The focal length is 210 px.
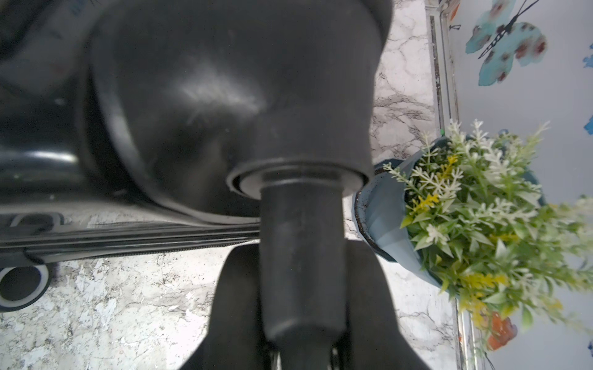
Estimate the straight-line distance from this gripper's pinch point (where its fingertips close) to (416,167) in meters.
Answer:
0.15

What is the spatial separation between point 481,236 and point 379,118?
0.23m

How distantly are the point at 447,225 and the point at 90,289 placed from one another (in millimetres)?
392

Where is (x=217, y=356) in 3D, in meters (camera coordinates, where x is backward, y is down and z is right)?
(-0.051, 0.039, -0.020)

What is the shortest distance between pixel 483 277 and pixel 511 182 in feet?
0.20

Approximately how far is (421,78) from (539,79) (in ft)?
0.45

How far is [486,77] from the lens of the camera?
338 mm

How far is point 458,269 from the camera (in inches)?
5.98

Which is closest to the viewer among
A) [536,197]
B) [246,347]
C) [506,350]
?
[246,347]

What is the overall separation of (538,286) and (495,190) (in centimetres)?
5.6

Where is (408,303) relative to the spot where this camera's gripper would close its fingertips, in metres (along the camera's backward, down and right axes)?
(-0.191, 0.103, 0.153)

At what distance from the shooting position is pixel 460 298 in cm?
14.9

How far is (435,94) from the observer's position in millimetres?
346

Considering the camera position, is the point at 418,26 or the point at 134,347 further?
the point at 418,26

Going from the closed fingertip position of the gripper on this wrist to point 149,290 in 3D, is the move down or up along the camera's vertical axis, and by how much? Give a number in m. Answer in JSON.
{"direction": "down", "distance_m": 0.076}

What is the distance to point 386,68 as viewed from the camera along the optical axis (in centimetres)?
34.4

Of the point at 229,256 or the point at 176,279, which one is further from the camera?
the point at 176,279

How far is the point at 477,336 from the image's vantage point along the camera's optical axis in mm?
290

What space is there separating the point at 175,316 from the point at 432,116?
460 millimetres

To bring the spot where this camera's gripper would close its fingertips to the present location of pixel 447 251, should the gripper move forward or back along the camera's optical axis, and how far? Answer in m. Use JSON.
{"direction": "forward", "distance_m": 0.053}

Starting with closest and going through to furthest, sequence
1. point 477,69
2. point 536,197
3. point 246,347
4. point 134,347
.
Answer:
point 246,347
point 536,197
point 134,347
point 477,69

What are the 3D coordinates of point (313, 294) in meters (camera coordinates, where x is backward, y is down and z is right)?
(-0.053, 0.027, 0.004)

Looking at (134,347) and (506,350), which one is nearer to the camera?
(134,347)

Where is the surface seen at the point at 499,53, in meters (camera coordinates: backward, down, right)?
(-0.321, -0.189, 0.314)

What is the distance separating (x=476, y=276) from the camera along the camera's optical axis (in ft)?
0.46

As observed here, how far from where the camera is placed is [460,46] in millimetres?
376

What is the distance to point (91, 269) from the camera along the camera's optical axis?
261mm
